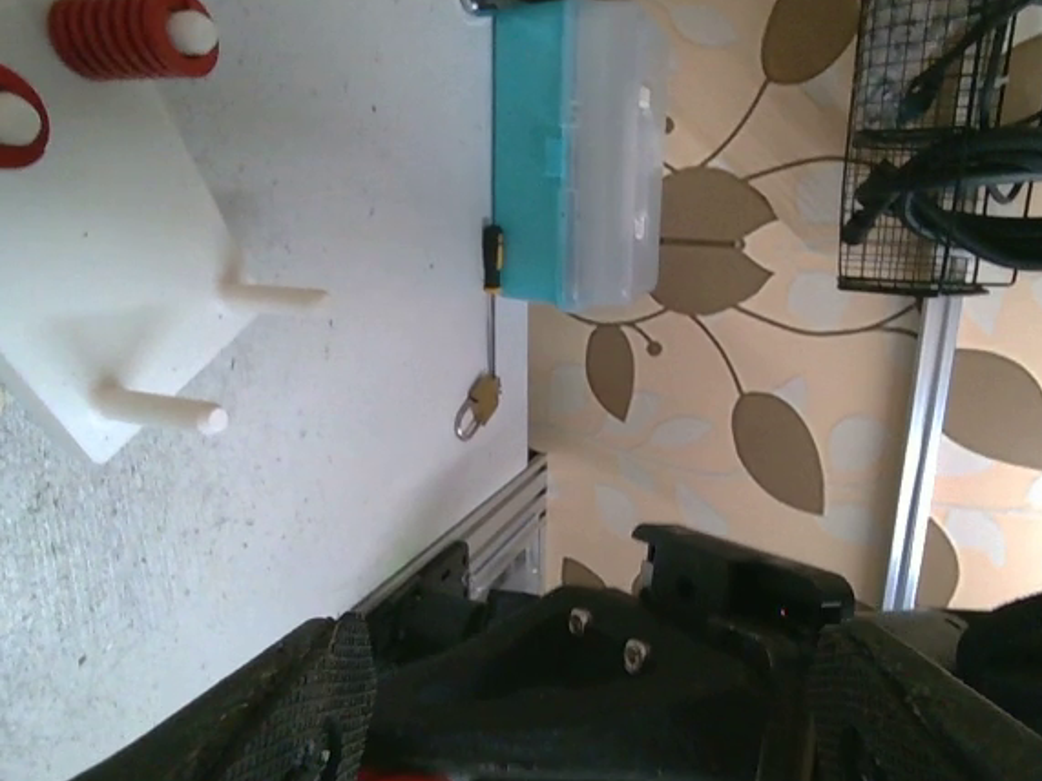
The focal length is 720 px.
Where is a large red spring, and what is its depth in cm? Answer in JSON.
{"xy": [119, 35], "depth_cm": 25.9}
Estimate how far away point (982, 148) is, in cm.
49.9
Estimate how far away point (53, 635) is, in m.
0.304
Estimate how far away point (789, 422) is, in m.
0.756
